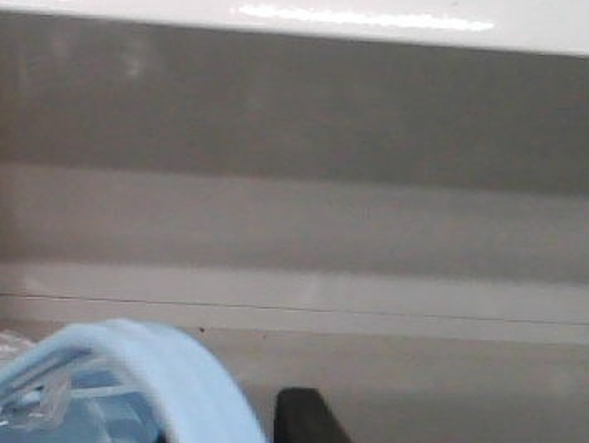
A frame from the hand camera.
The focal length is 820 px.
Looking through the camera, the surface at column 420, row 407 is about 0.563 metres away.
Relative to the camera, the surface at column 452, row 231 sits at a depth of 0.631 metres.
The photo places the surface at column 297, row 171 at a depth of 0.606 metres.
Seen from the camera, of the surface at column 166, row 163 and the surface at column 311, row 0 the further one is the surface at column 166, row 163.
